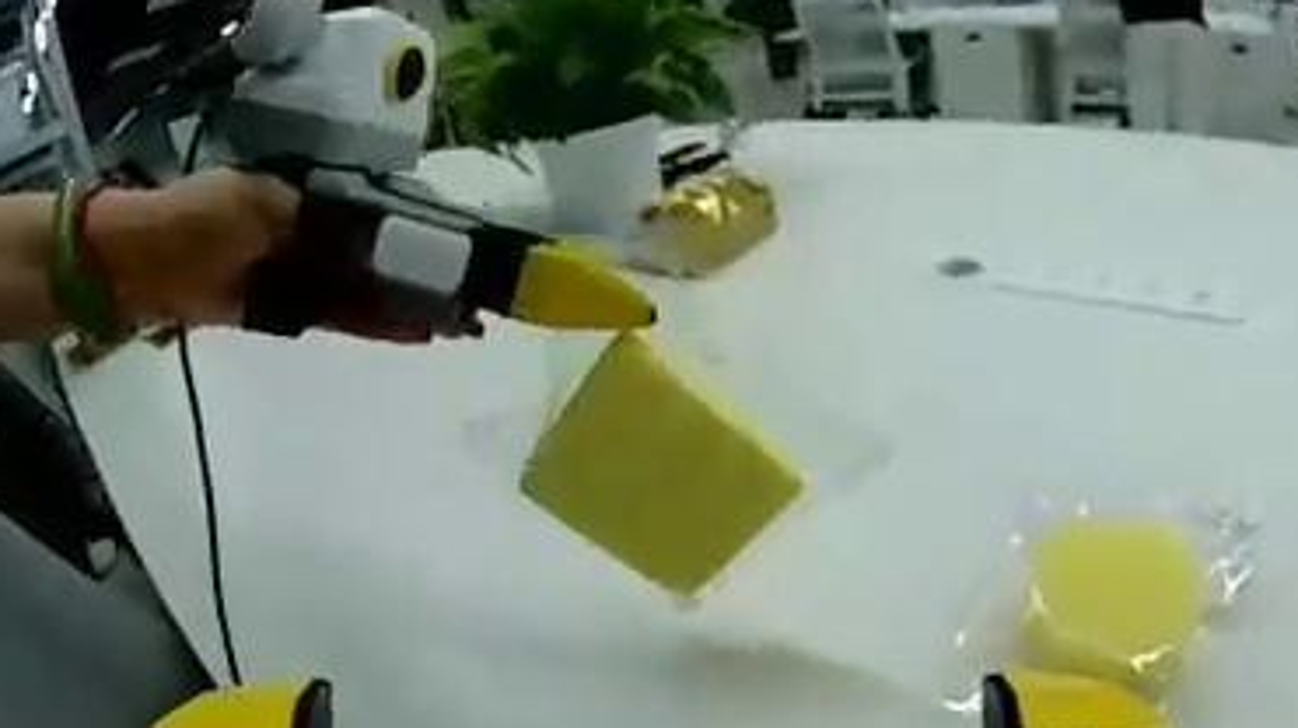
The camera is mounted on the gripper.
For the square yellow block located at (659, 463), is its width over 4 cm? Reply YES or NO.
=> YES
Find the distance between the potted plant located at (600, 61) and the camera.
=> 774 mm
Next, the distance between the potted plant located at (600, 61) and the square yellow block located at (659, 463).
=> 639 mm
